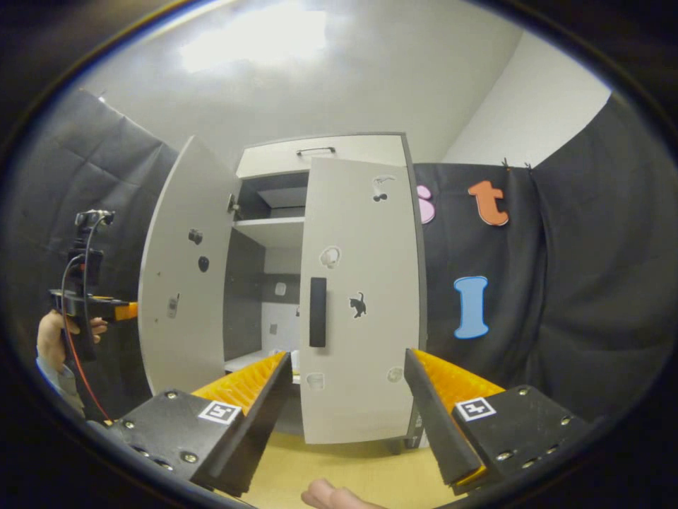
From the camera's viewpoint, the farther of pixel (265,321) and pixel (388,411) is pixel (265,321).
Measured from the camera, pixel (357,210) is 53.8 cm away.
Pixel (229,360) has a depth from the camera of 54.4 cm.
Between pixel (376,305) and pixel (313,137), the one that lies farther from the camera is pixel (313,137).
The straight-line distance between pixel (383,116) and pixel (376,305) is 219.7 cm.
The distance from the camera to pixel (383,116) is 183.6 cm.
